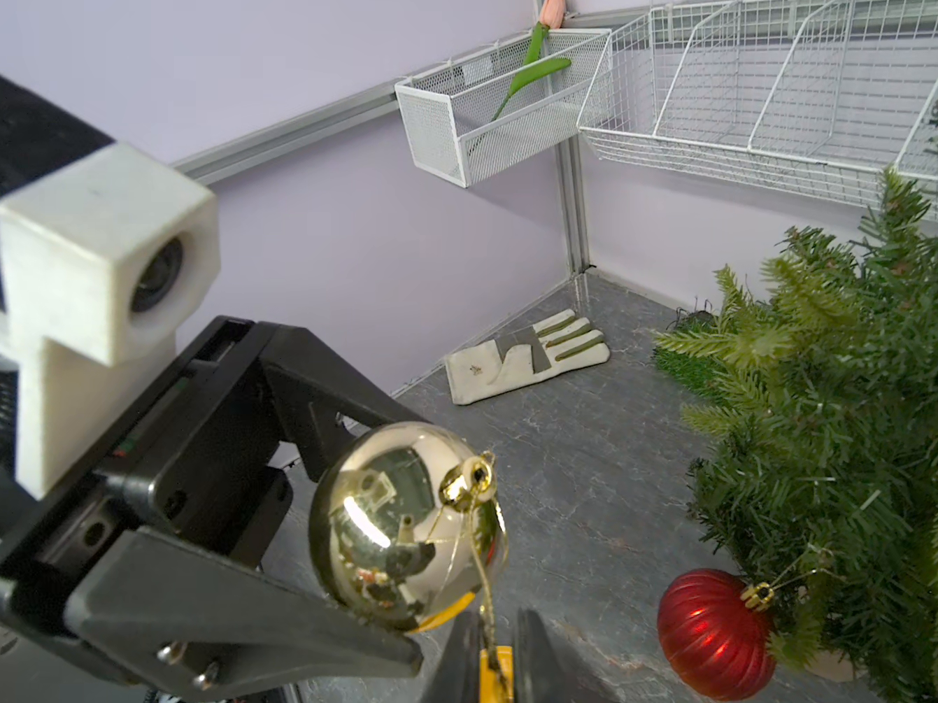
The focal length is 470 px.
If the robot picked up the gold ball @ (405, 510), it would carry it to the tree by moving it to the right in the frame.
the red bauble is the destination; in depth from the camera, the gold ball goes farther
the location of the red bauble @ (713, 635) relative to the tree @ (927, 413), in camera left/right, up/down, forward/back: 4.3 in left, 3.9 in down and 0.2 in back
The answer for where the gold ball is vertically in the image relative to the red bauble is up.
